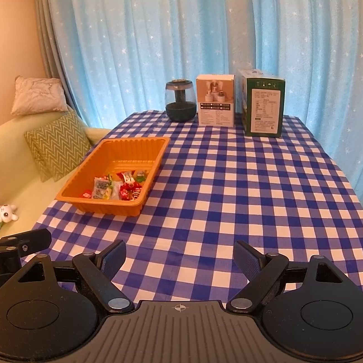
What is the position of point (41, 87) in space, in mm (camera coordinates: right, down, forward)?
(-1025, -708, 1176)

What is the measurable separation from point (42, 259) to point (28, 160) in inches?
57.96

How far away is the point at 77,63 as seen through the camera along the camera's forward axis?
1.223m

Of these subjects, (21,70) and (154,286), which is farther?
(21,70)

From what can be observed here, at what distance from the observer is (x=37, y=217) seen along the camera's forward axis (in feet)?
3.066

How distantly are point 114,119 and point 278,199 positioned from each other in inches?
52.10

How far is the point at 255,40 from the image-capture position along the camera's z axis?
2.288 feet

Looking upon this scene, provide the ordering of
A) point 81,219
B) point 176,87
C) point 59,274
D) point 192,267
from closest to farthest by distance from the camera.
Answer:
point 59,274 < point 192,267 < point 81,219 < point 176,87

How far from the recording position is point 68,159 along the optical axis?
1.240 metres

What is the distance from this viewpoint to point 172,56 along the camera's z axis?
3.086 feet

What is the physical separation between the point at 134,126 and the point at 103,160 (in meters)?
0.308

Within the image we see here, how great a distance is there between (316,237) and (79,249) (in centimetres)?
47.4

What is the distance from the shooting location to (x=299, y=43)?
2.043 feet

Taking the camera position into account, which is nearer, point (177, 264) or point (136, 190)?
point (177, 264)

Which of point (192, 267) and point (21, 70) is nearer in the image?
point (192, 267)

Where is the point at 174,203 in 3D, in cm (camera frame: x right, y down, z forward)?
(-1.4, 4.9, 45.7)

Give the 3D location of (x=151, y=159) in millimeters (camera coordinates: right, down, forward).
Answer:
(-88, -66, 601)

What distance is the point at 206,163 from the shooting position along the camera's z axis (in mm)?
567

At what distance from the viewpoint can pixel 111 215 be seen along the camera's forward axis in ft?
1.452

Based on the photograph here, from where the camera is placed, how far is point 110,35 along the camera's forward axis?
0.976 m

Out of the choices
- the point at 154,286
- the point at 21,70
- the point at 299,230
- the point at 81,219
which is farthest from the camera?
the point at 21,70

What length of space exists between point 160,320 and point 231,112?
2.469ft

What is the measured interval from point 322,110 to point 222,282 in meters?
0.932
